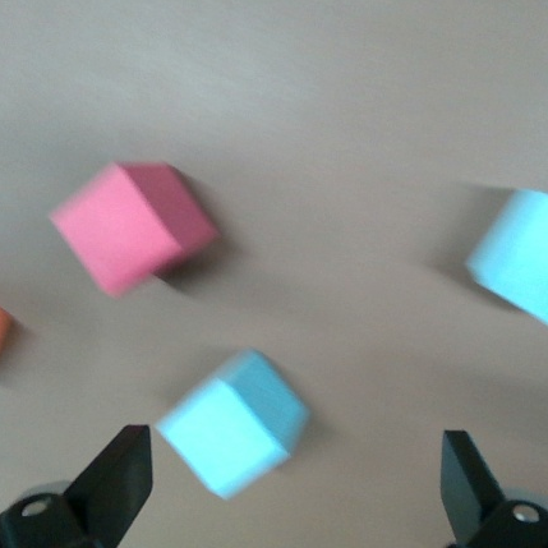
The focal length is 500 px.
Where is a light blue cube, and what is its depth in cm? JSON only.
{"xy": [235, 428], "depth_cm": 31.1}
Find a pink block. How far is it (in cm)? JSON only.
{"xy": [133, 224], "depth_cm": 29.3}
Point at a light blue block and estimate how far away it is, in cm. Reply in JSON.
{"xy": [547, 257], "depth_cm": 26.0}
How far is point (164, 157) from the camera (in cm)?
34.7
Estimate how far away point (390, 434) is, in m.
0.359
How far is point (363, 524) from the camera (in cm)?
37.8
